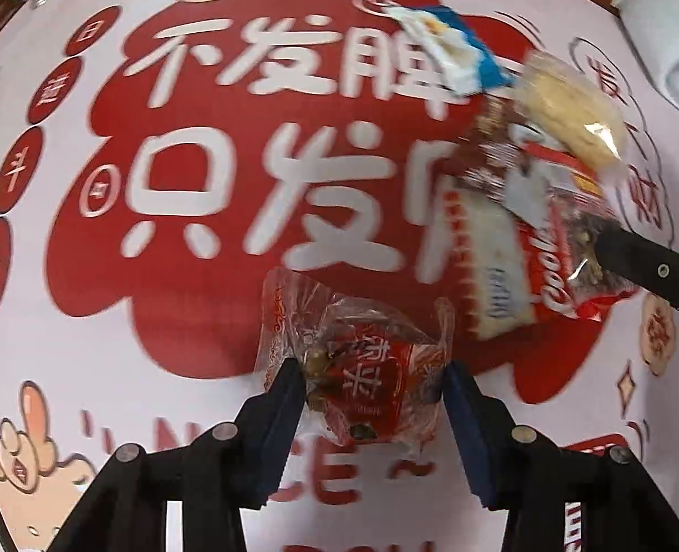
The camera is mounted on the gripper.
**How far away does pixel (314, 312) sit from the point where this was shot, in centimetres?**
13.1 cm.

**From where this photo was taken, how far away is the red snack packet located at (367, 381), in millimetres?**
102 mm.

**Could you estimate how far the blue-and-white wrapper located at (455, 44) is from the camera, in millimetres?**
155 mm.

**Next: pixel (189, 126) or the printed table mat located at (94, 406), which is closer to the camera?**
The printed table mat located at (94, 406).

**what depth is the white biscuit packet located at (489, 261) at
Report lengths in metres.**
0.136 m.

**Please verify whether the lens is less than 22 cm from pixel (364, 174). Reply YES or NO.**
YES.

